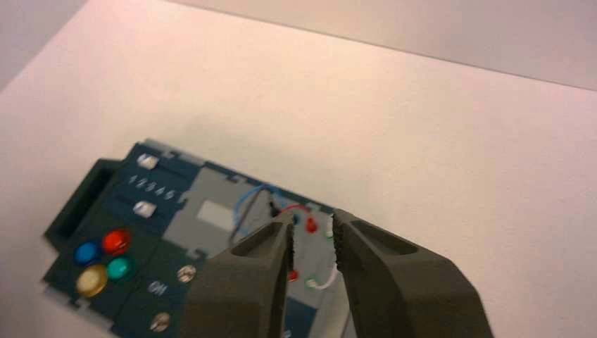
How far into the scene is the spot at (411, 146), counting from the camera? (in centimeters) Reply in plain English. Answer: Relative to the camera, the spot at (411, 146) sits at a depth of 46.9 cm.
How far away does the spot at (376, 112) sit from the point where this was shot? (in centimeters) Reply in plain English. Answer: Looking through the camera, the spot at (376, 112) is about 50.0 cm away.
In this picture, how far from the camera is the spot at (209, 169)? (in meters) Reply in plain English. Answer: The distance from the camera to the spot at (209, 169) is 0.386 m.
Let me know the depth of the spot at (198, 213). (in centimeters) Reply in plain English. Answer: In camera coordinates, the spot at (198, 213) has a depth of 36.3 cm.
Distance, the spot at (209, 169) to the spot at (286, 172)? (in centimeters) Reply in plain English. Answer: The 3D distance between the spot at (209, 169) and the spot at (286, 172) comes to 12.8 cm.
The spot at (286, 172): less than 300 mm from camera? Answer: no
